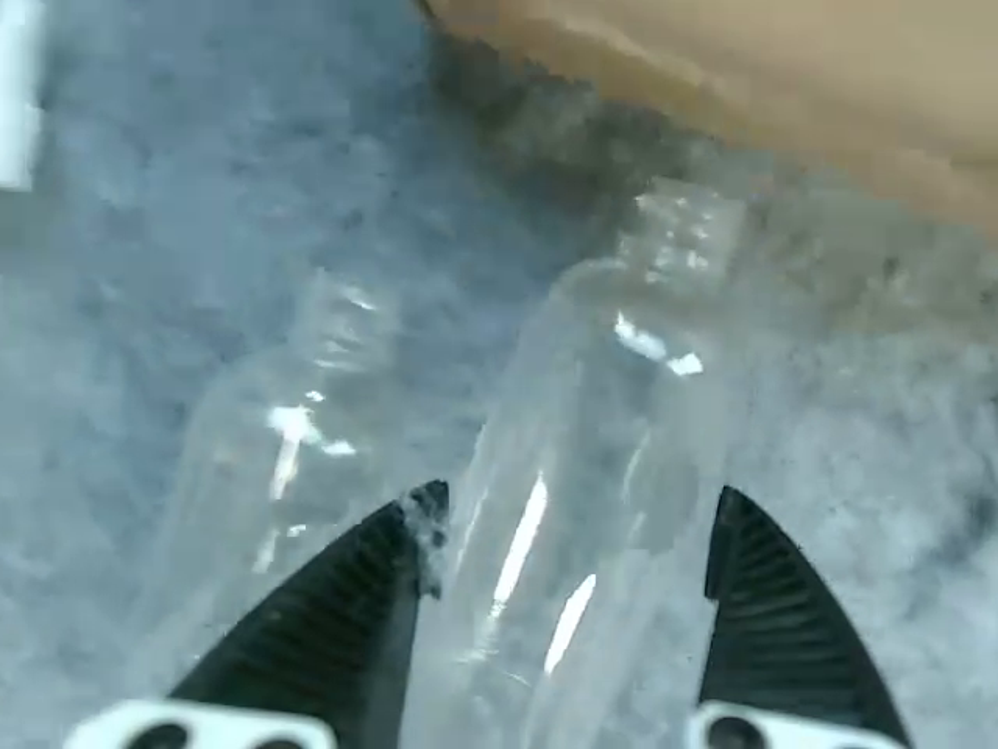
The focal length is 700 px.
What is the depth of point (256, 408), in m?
0.154
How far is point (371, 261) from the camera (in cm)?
14.7
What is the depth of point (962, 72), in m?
0.132
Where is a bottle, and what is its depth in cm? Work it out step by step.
Position in the image: (601, 445)
Edges: (480, 434), (687, 522)
Span in the image = √((687 - 480)² + (522 - 434)²) = 225 px
Real span ≈ 4.6 cm
Depth = focal length × real span / span in the image = 700 × 4.6 / 225 = 14.3 cm
